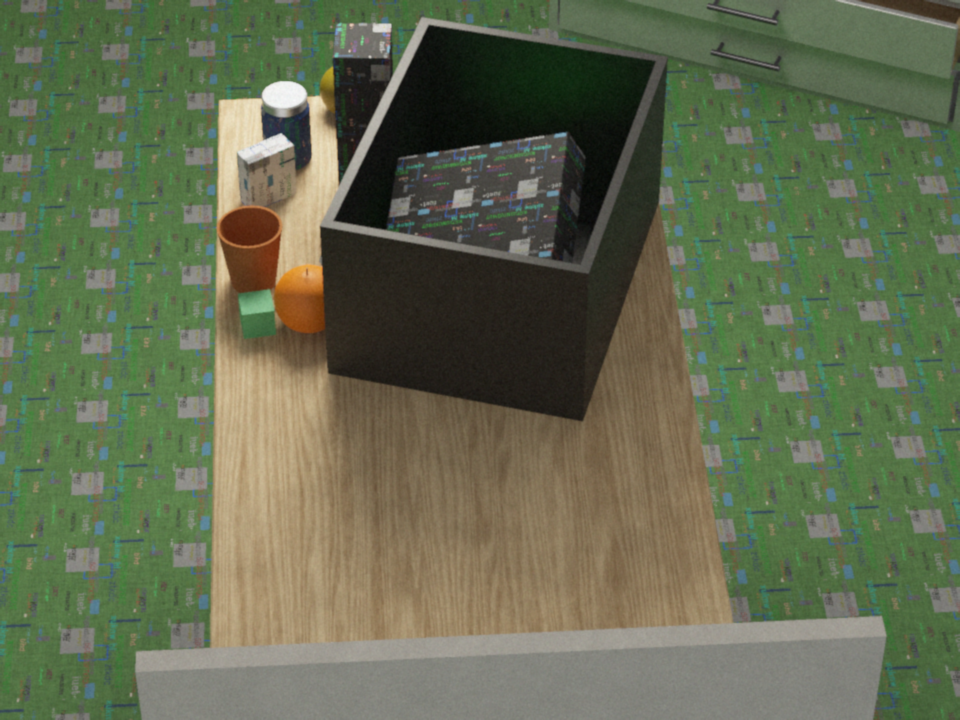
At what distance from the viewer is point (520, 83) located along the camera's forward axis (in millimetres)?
3145

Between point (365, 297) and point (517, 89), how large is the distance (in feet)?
1.298

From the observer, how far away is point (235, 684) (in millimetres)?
1965

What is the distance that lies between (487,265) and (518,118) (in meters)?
0.407

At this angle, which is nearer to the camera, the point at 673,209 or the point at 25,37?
the point at 673,209

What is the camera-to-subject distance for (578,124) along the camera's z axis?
3.163 metres

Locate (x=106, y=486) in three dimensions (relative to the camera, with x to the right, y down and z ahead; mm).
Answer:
(-558, 189, 3921)

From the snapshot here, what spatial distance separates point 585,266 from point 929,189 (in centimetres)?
176.4

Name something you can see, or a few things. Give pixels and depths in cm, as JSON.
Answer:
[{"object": "jar", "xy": [288, 118], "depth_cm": 321.0}, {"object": "cube", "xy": [257, 314], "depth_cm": 302.3}]

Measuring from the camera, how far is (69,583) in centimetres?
377.9

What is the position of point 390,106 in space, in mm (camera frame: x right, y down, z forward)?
(-103, -291, 3014)

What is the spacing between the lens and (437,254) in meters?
2.832

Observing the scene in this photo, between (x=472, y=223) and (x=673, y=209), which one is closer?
(x=472, y=223)

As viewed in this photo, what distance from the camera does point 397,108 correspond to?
3.048 meters

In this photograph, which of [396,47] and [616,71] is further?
[396,47]

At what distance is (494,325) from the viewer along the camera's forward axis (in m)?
2.880

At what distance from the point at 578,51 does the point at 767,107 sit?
1559 millimetres

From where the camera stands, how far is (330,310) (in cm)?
293.2
